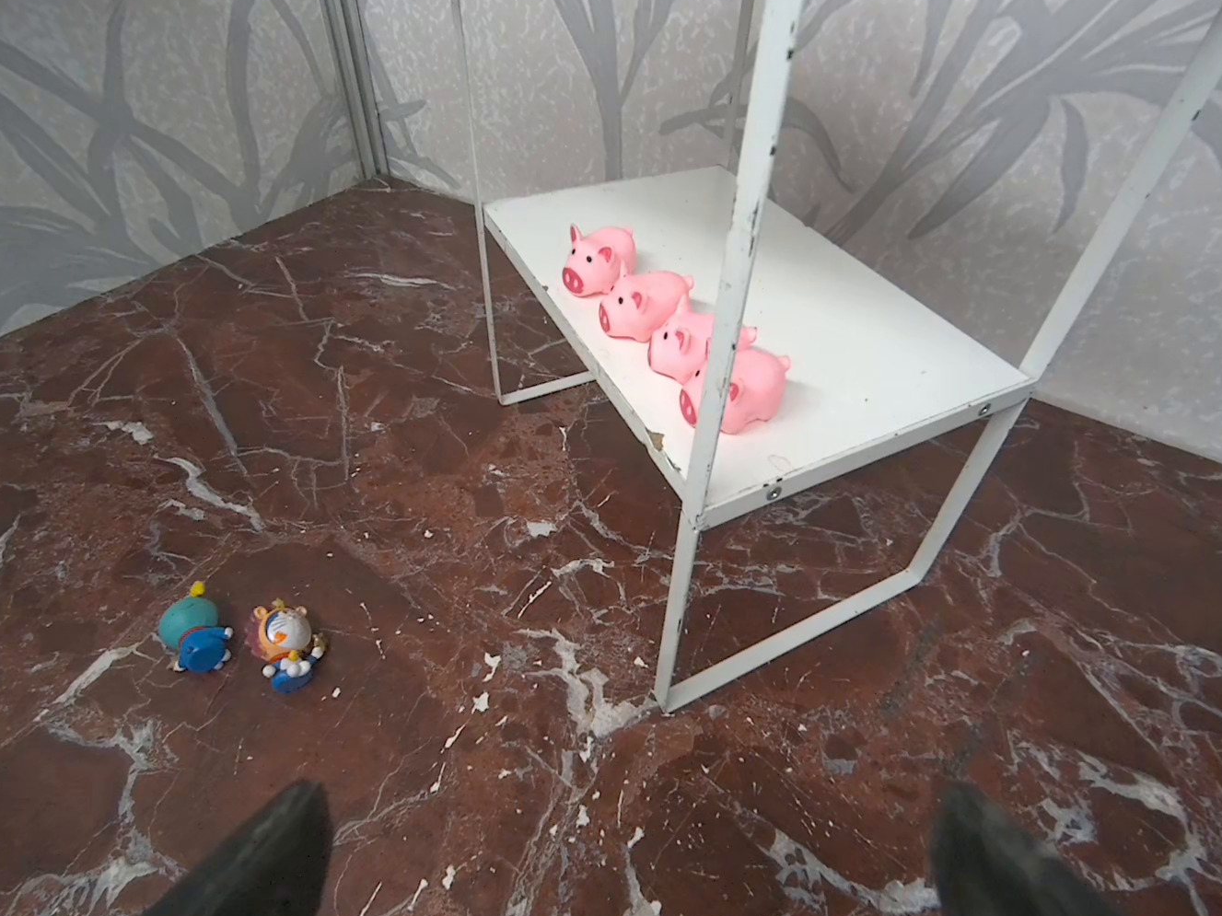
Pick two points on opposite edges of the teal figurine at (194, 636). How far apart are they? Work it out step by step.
True size: about 4.4 cm
Endpoints: (174, 603), (215, 669)
Size in pixels = sqrt((215 - 174)^2 + (669 - 603)^2) = 78 px
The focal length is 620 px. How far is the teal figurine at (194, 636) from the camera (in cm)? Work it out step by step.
Distance from the camera = focal length * true size / size in pixels = 620 * 4.4 / 78 = 35.0 cm
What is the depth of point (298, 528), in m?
0.439
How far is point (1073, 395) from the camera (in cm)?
60.3
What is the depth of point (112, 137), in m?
0.650
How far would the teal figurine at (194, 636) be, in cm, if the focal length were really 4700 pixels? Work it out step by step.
Distance from the camera = focal length * true size / size in pixels = 4700 * 4.4 / 78 = 265.1 cm
